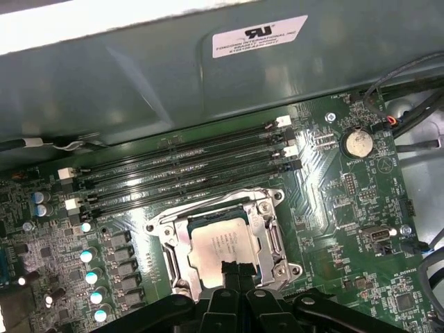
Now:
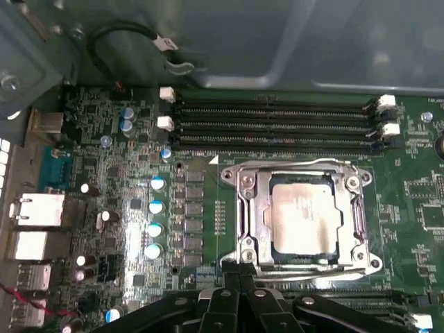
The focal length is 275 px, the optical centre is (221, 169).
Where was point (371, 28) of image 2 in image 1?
[230, 88]
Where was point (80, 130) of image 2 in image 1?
[1, 221]
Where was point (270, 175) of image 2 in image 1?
[186, 221]
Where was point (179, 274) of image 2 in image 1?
hidden
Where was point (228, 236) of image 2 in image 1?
[164, 281]
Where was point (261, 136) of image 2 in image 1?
[172, 183]
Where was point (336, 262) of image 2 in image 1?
[259, 282]
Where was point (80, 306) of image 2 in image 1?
out of view
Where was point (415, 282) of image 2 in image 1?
[333, 276]
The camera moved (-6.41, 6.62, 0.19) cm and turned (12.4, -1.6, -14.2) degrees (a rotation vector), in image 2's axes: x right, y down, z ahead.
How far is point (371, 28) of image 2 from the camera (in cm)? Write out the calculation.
Same point in image 1: (230, 88)
Lens distortion: small
Corrected for the turn = (230, 88) rotated by (-12.4, 1.6, 14.2) degrees = (249, 154)
Disparity in y = 154 − 28 = 126 px
Pixels from centre = 154 − 169 = -15 px
Depth = (focal length × move down − pixels from centre × move ahead) / disparity = (275 × 6.62 − (-15) × 0.19) / 126 = (1820.5 − (-2.85)) / 126 = 1823.35 / 126 = 14.5 cm
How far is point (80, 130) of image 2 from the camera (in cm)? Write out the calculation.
Same point in image 1: (1, 221)
Lens distortion: small
Corrected for the turn = (1, 221) rotated by (-12.4, 1.6, 14.2) degrees = (-9, 226)
Disparity in y = 226 − 130 = 96 px
Pixels from centre = 226 − 169 = 57 px
Depth = (focal length × move down − pixels from centre × move ahead) / disparity = (275 × 6.62 − 57 × 0.19) / 96 = (1820.5 − 10.83) / 96 = 1809.67 / 96 = 18.9 cm
